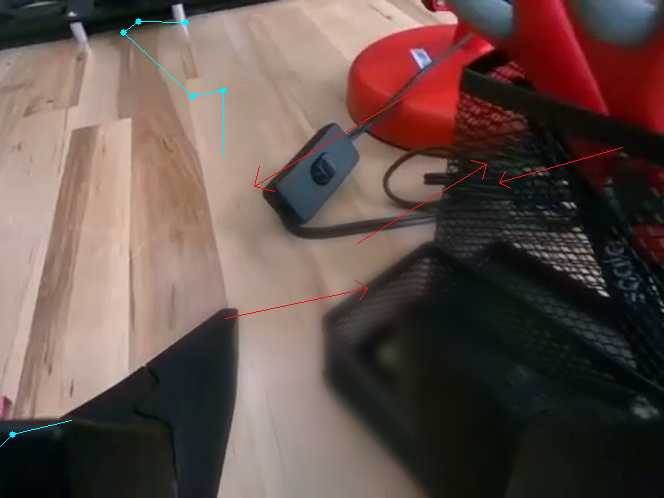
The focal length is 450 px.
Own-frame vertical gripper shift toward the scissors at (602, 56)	up
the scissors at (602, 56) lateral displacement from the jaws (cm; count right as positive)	+5.3
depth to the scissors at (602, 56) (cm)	8.8
